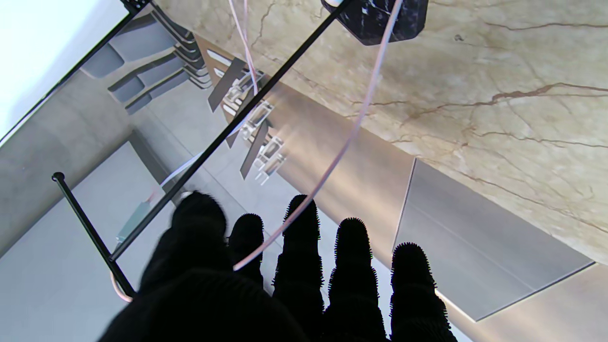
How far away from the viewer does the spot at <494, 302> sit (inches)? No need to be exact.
Around 12 inches.
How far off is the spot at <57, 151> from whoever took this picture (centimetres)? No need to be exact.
Around 68 centimetres.
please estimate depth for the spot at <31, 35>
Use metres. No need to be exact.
Around 1.08 metres.
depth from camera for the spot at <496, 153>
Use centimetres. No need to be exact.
Around 23 centimetres.
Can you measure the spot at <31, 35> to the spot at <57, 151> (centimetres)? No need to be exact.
Around 83 centimetres.
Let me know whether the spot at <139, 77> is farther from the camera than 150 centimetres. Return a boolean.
False
